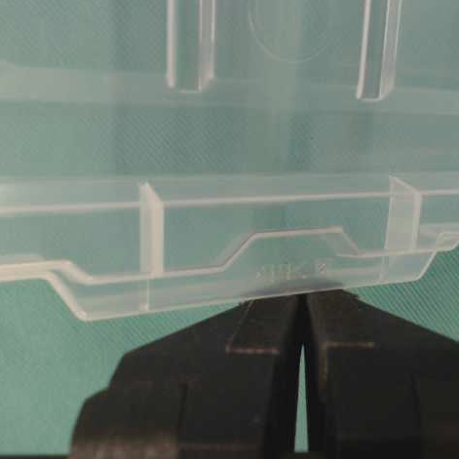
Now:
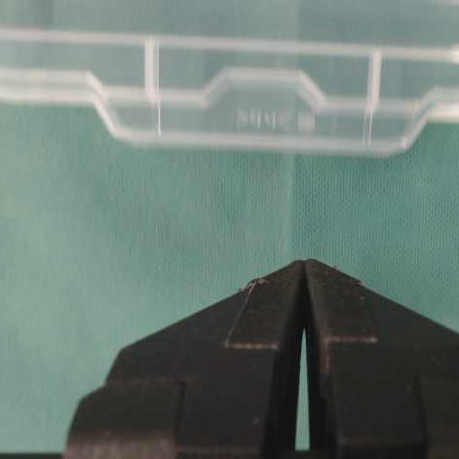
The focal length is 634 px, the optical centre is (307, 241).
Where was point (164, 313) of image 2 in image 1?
hidden
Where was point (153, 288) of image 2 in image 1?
hidden
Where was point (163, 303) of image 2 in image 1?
hidden
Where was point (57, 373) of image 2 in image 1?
out of view
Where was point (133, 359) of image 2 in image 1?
on the gripper
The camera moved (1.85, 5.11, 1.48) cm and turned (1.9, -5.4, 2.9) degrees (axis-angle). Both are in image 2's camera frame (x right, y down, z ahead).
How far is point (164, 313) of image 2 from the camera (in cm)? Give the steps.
Match in image 1: hidden, so can't triangulate
Estimated depth ≈ 20.3 cm
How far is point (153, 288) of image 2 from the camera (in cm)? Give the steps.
Match in image 1: hidden, so can't triangulate
Estimated depth ≈ 20.2 cm
